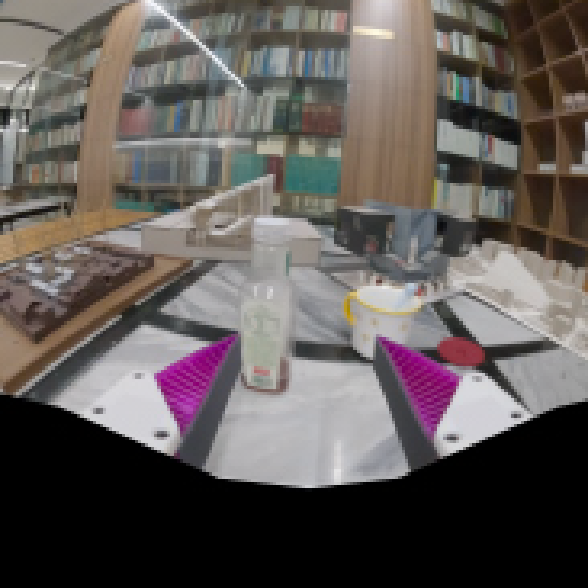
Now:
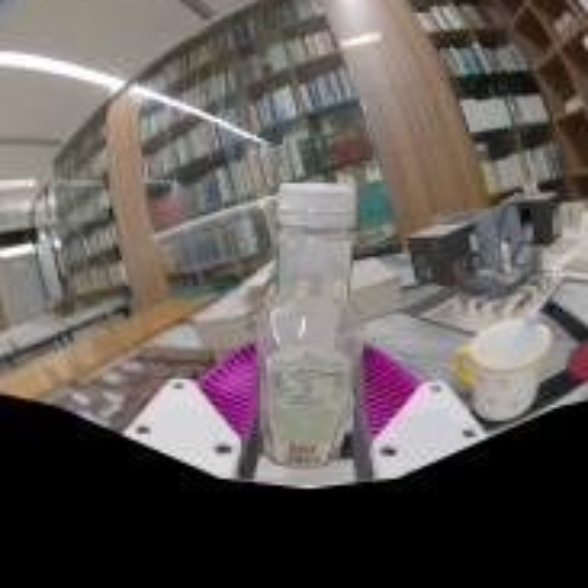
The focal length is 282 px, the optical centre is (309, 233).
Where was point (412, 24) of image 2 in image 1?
[428, 37]
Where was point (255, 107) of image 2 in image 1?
[251, 55]
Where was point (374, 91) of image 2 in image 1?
[363, 80]
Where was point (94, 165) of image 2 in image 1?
[84, 62]
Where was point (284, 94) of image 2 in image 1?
[282, 53]
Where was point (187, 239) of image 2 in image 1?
[145, 155]
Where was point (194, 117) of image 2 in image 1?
[192, 45]
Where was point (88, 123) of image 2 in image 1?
[94, 21]
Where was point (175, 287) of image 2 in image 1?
[117, 198]
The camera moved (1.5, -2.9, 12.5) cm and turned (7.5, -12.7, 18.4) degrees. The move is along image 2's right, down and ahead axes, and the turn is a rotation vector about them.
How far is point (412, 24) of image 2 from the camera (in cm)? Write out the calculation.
Match in image 1: (428, 37)
Lens distortion: too large to triangulate
Depth ≈ 177.3 cm
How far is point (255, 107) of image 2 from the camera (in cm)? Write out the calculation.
Match in image 1: (251, 55)
Lens distortion: too large to triangulate
Depth ≈ 220.5 cm
